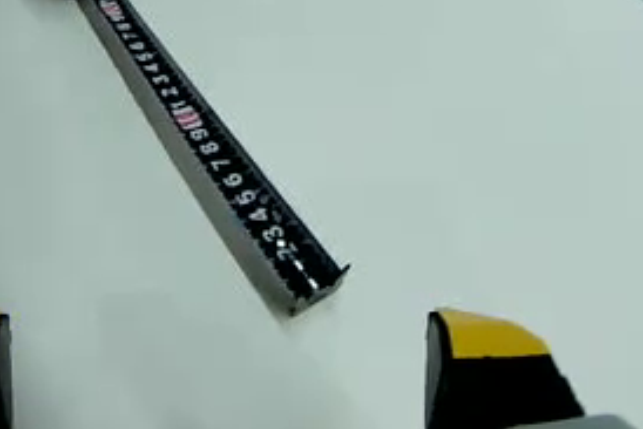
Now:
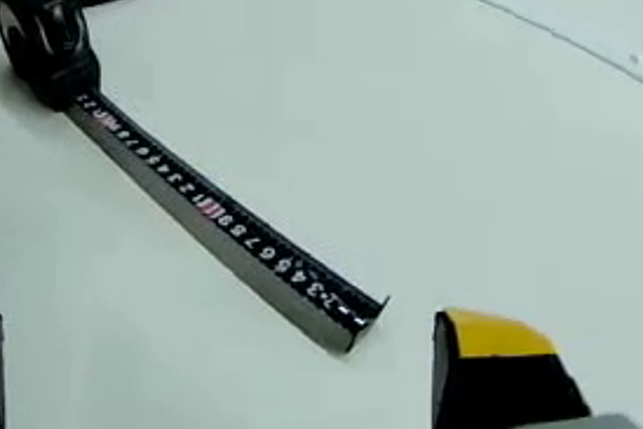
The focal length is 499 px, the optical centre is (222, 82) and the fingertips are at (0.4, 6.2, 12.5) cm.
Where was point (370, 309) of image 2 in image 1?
[327, 272]
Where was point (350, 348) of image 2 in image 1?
[295, 313]
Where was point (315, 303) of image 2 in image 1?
[267, 251]
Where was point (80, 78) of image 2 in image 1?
out of view
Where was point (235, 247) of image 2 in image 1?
[200, 167]
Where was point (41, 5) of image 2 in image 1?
out of view
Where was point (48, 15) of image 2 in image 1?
out of view
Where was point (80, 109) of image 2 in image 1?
out of view
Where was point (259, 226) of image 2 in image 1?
[233, 146]
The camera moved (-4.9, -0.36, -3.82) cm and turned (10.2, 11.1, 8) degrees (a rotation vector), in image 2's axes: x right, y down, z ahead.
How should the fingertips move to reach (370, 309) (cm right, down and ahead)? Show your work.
Match in image 1: (327, 272)
Lens distortion: too large to triangulate
Depth by eye ≈ 20.4 cm
Right of the camera ≈ 6.7 cm
Down from the camera ≈ 10.3 cm
From the fingertips = (right, down, depth) - fingertips = (6.7, 10.3, 20.4) - (0.4, 6.2, 12.5) = (6.3, 4.1, 7.9) cm
If I closed now, would that point be between the fingertips? no
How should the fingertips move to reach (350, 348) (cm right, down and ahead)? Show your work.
Match in image 1: (295, 313)
Lens distortion: too large to triangulate
Depth by eye ≈ 19.9 cm
Right of the camera ≈ 5.8 cm
Down from the camera ≈ 12.1 cm
From the fingertips = (right, down, depth) - fingertips = (5.8, 12.1, 19.9) - (0.4, 6.2, 12.5) = (5.4, 5.9, 7.4) cm
If I closed now, would that point be between the fingertips? no
